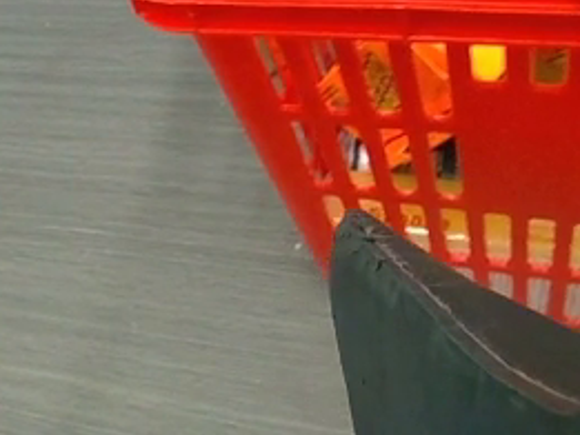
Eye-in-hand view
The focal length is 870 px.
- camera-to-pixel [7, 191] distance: 49.2 cm.
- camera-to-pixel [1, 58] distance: 55.2 cm.
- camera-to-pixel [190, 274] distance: 44.7 cm.
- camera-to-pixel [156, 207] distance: 47.1 cm.
